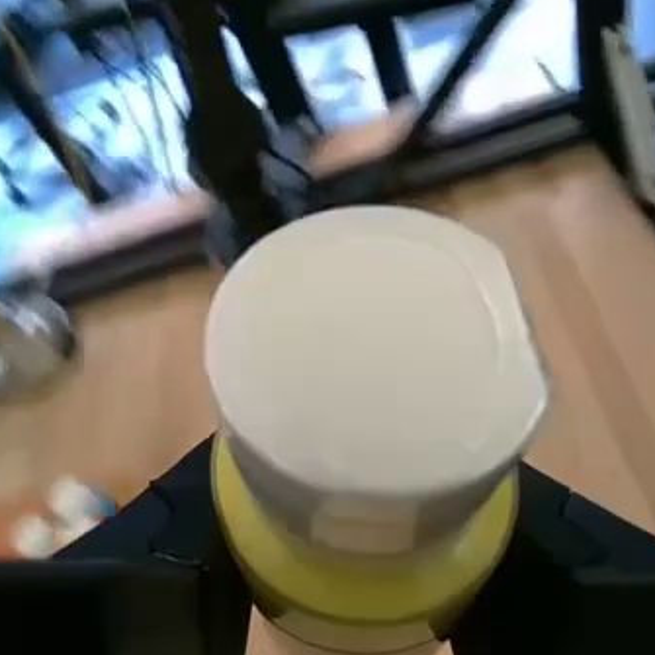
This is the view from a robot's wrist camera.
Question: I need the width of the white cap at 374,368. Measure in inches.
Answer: About 1.0 in.

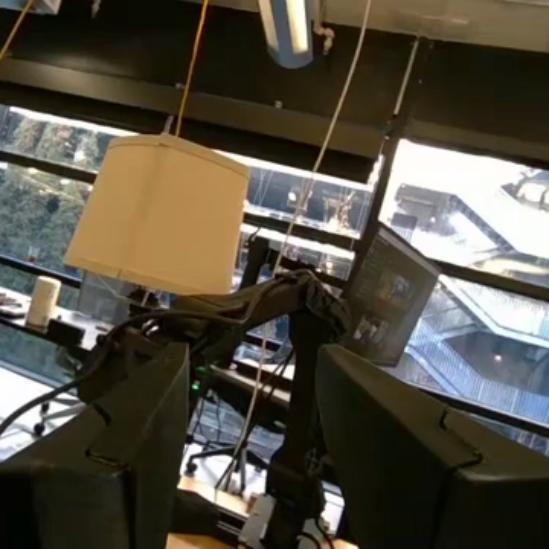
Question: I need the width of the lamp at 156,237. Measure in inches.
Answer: About 8.6 in.

